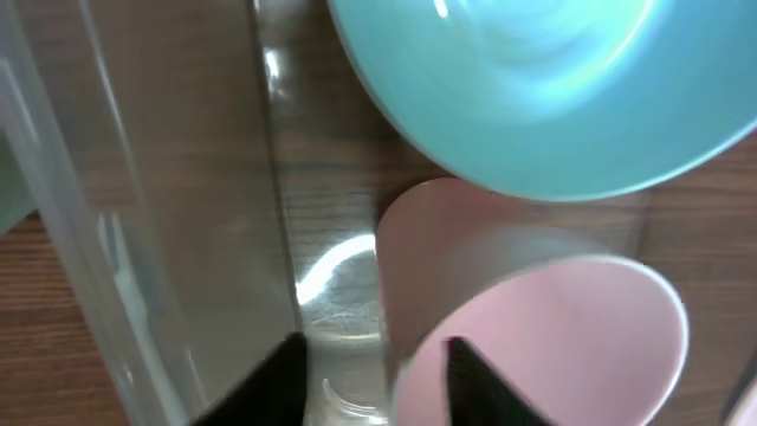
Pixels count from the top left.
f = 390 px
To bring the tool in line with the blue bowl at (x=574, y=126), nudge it right.
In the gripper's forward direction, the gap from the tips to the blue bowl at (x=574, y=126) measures 2 inches.
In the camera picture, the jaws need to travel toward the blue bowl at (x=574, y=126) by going up.
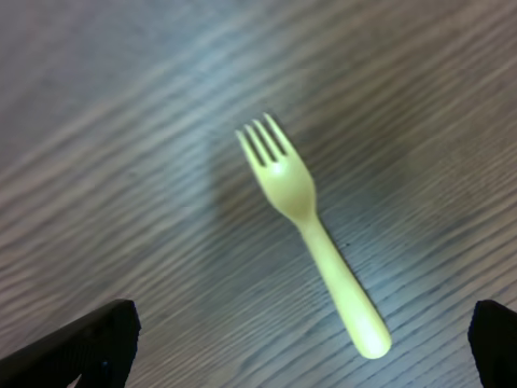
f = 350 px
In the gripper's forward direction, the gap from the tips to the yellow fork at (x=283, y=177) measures 4 inches.
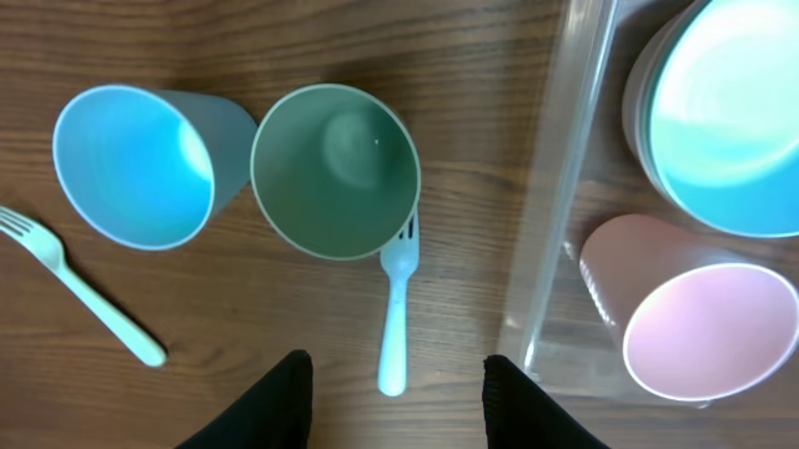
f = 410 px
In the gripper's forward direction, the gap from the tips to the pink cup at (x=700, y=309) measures 4 inches.
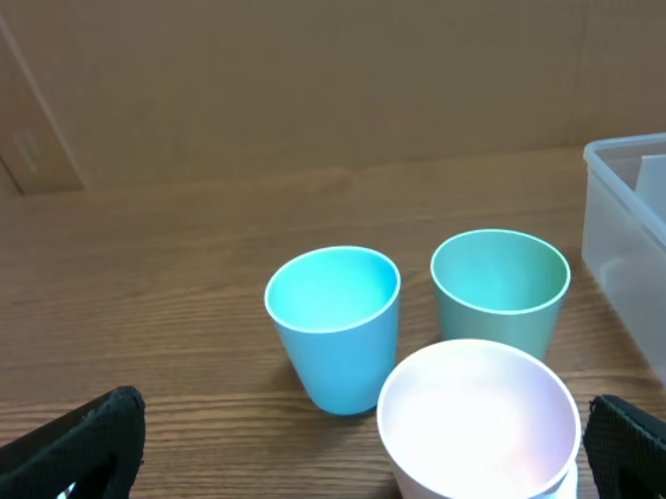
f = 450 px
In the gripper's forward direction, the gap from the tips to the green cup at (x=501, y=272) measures 7 inches.
